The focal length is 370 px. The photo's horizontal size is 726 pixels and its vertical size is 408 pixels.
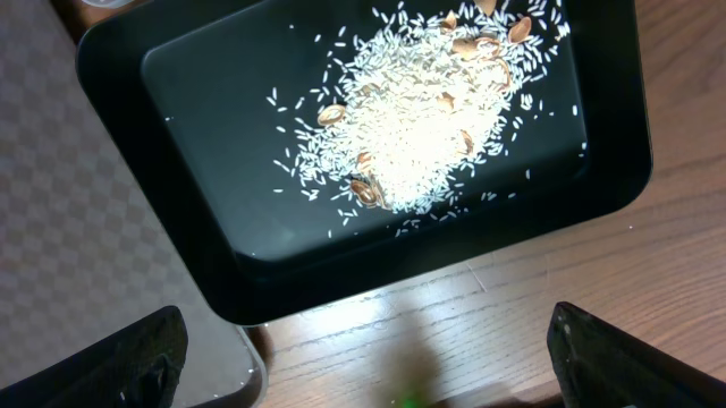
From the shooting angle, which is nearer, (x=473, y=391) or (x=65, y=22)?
(x=65, y=22)

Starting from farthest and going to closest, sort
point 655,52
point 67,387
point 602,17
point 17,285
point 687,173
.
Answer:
1. point 17,285
2. point 687,173
3. point 655,52
4. point 602,17
5. point 67,387

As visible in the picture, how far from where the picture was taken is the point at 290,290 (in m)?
0.252

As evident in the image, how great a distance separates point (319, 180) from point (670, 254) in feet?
0.851

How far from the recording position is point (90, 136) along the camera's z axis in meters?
0.235

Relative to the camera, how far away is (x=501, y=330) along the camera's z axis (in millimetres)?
286

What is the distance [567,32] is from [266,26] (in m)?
0.177

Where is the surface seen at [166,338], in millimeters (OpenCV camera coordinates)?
(-46, 32, 87)

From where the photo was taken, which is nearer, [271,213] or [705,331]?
[271,213]

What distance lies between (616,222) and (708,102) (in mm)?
91

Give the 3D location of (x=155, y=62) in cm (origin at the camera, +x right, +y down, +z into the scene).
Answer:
(-12.3, -8.4, 22.0)

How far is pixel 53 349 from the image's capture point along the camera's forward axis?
28.8cm

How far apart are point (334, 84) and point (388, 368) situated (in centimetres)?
22.4

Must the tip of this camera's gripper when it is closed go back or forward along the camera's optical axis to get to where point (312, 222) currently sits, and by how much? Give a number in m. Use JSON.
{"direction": "forward", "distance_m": 0.159}

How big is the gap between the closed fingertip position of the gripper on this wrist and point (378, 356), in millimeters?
218

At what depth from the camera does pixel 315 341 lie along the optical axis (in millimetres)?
289

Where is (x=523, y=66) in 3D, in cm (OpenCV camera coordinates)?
(9.8, -8.2, 22.0)

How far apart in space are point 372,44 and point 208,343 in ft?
0.820

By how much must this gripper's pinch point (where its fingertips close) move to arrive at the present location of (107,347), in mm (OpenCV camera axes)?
(-48, -7, -25)

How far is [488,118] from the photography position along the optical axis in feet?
0.752

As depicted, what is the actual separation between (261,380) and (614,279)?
0.280 meters

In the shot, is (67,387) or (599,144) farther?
(599,144)

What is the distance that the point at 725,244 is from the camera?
263 mm

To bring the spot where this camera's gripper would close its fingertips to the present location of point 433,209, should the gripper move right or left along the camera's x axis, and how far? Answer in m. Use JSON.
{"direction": "right", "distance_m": 0.051}

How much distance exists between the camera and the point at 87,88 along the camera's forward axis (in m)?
0.187

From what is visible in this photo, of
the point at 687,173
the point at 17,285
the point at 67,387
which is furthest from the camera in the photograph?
the point at 17,285

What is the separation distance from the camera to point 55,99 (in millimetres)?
227
